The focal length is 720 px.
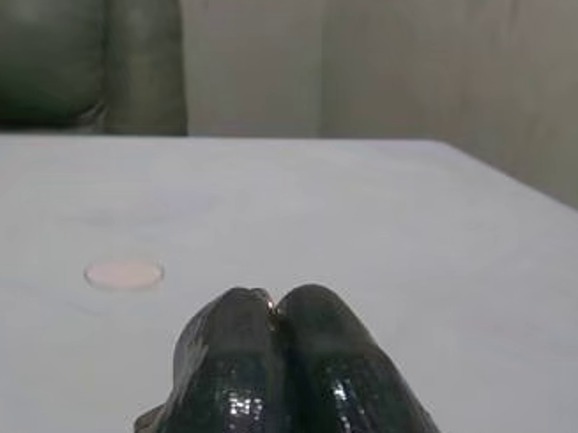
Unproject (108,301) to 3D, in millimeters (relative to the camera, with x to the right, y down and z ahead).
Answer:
(-104, 49, 405)

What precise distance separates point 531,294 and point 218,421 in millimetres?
425

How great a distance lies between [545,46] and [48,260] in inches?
28.97

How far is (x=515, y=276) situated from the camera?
1.593 feet

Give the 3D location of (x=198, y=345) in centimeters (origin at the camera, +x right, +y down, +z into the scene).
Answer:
(-1.0, 1.5, 8.0)

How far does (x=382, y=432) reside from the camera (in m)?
0.07

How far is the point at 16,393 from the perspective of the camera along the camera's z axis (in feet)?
1.01

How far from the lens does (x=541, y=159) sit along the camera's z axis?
0.96 metres

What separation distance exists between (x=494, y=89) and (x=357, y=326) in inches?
40.84

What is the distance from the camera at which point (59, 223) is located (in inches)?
20.61

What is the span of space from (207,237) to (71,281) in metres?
0.12

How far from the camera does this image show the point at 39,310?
1.267ft

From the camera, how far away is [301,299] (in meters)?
0.09

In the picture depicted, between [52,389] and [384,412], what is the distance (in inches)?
10.92

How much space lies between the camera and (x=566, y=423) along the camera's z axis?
0.32 meters

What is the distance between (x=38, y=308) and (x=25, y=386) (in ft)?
0.27

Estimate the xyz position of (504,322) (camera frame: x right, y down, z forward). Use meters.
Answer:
(0.121, 0.060, 0.418)

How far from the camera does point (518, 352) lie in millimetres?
385
